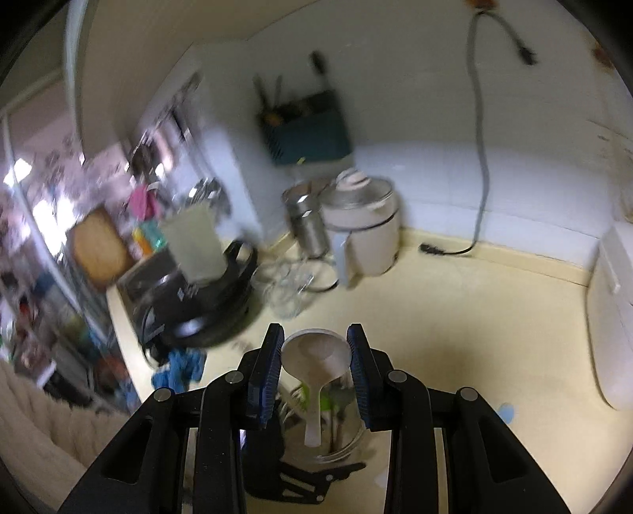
(1) How far back from the lens is pixel (444,125)?
a: 82.7 inches
b: 46.4 inches
c: 26.1 inches
d: 14.6 inches
Solution: d
(2) Depth to the cream counter at (454,316), please.
a: 7.9 inches
b: 4.1 inches
c: 15.6 inches
Solution: c
(3) Is it the white spoon at (316,356) or pixel (235,447) that's farther from the camera?
a: pixel (235,447)
b: the white spoon at (316,356)
Solution: b
